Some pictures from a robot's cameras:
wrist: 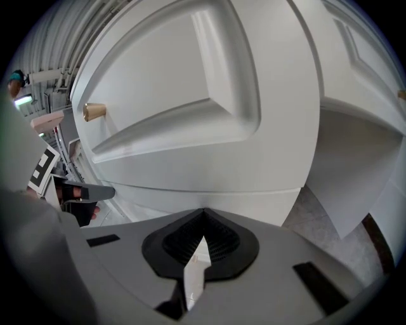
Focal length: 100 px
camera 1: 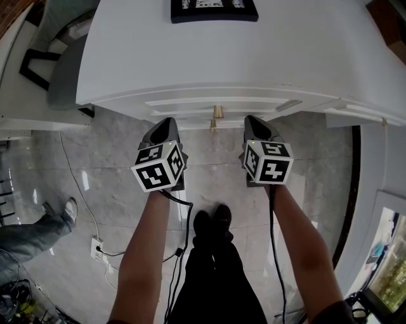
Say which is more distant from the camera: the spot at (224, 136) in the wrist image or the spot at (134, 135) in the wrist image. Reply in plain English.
The spot at (134, 135) in the wrist image lies farther out.

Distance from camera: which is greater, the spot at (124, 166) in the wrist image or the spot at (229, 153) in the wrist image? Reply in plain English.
I think the spot at (124, 166) in the wrist image.

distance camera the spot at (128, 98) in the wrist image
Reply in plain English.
63 millimetres, roughly.

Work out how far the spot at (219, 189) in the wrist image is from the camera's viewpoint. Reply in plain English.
Approximately 83 millimetres.

